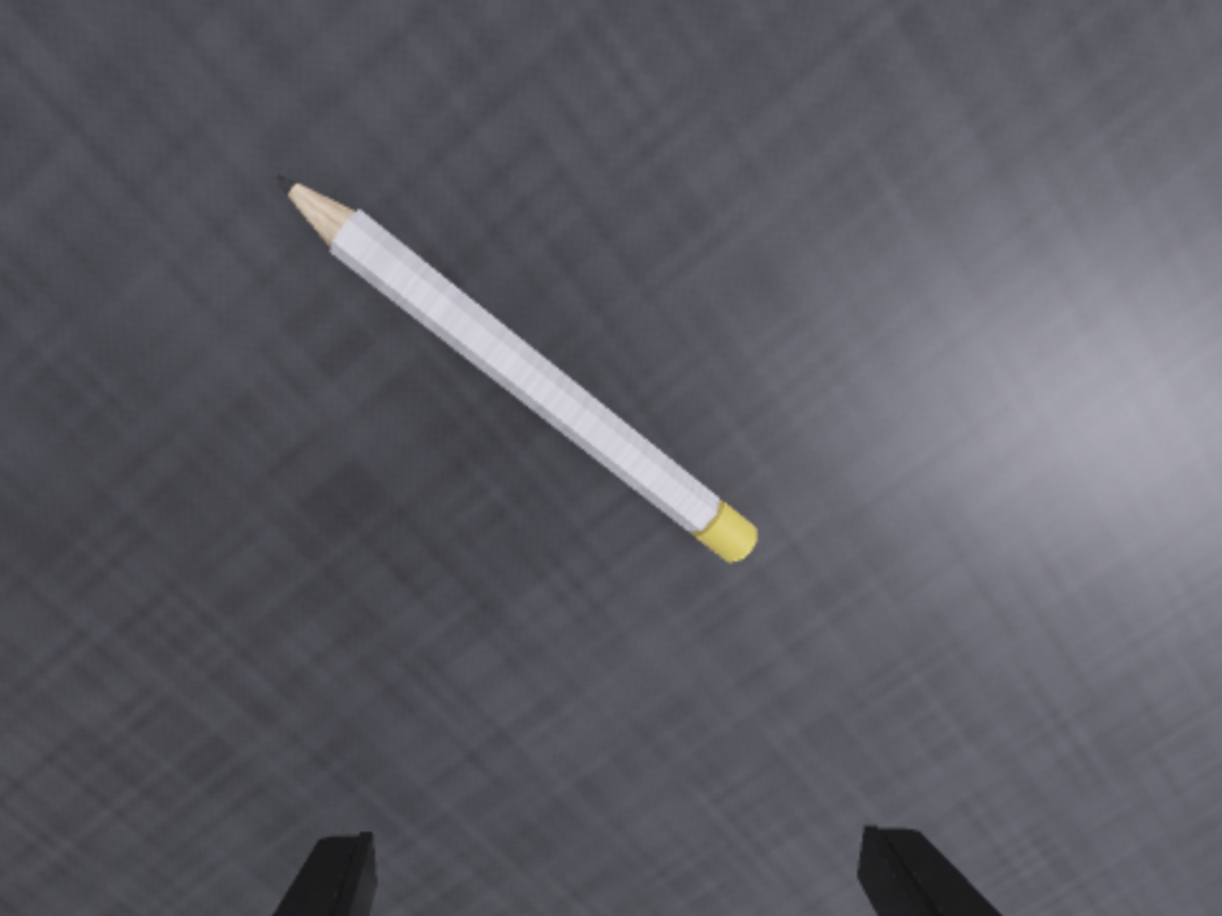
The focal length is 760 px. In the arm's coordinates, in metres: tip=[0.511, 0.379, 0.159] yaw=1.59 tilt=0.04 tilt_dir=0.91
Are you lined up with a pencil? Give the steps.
Pencil: at (521, 371)
Where the gripper would land: (574, 617)
Error right in the picture ≈ -0.010 m
Error up in the picture ≈ 0.053 m
Picture right, in the arm's axes = (cos(yaw), sin(yaw)) = (cos(1.59), sin(1.59)) = (-0.019, 1.000)
Picture up, in the arm's axes = (-sin(yaw), cos(yaw)) = (-1.000, -0.019)
Move = error right × picture right + error up × picture up = -0.010 × (-0.019, 1.000) + 0.053 × (-1.000, -0.019) = (-0.053, -0.011) m
Target = tip + move = (0.511, 0.379) + (-0.053, -0.011) = (0.458, 0.368) m
Distance to move = √((-0.053)² + (-0.011)²) = 0.054 m
Lined up (within 0.02 m)? 0.054 ≥ 0.02, so no
